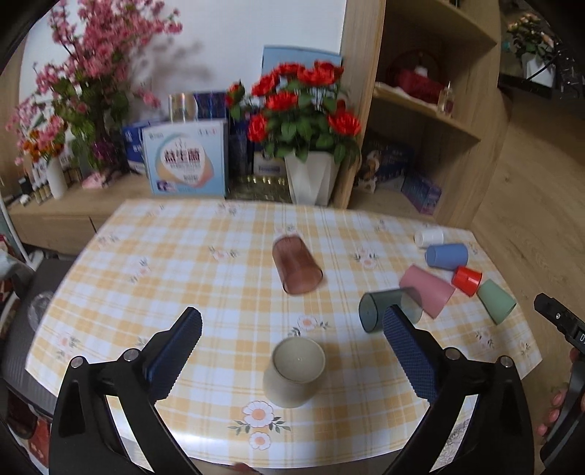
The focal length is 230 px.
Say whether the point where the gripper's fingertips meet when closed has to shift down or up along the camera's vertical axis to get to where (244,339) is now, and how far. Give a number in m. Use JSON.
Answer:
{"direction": "down", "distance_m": 0.109}

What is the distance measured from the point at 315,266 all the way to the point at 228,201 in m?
0.368

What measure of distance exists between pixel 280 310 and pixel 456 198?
2.286 feet

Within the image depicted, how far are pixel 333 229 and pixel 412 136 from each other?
24.95 inches

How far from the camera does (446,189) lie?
66.5 cm

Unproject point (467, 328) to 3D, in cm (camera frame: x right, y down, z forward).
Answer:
(37.0, 18.0, 34.0)

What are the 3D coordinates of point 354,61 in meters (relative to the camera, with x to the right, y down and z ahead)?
(0.181, -0.520, 0.469)

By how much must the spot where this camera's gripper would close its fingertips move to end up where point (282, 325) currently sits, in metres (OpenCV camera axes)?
(-0.013, 0.094, 0.205)

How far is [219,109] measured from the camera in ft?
1.988

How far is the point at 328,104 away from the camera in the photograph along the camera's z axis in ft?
1.294

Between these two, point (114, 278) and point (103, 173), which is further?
point (103, 173)

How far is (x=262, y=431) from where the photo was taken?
204mm

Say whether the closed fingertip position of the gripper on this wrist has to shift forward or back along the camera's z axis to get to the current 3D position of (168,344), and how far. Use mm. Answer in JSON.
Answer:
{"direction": "back", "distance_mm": 56}

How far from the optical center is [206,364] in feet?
0.877

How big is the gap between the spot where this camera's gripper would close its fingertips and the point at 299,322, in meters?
0.232

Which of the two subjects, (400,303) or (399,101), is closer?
(400,303)

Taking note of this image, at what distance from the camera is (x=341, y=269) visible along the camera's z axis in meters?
0.449

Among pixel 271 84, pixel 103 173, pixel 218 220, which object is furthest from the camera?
pixel 103 173

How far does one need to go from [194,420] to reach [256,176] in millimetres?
772

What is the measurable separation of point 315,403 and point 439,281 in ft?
0.986

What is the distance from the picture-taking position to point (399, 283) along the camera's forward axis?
1.357 feet

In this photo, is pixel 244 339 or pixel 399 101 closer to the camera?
pixel 244 339

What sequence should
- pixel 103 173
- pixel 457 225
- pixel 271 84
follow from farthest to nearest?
pixel 103 173 > pixel 457 225 > pixel 271 84

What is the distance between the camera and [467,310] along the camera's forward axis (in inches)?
14.90

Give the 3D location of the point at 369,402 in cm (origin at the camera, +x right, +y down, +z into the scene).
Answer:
(10.9, 22.2, 24.3)

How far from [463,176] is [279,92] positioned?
63.7 centimetres

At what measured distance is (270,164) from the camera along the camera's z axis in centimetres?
81.4
